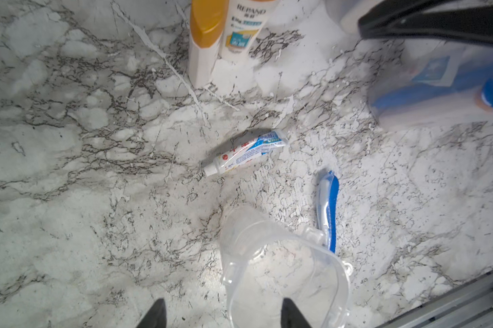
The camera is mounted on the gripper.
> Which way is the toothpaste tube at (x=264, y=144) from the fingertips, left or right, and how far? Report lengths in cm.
5.2 cm right
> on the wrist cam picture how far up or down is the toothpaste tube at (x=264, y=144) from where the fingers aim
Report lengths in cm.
0.7 cm up
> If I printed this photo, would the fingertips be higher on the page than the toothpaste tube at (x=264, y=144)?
no
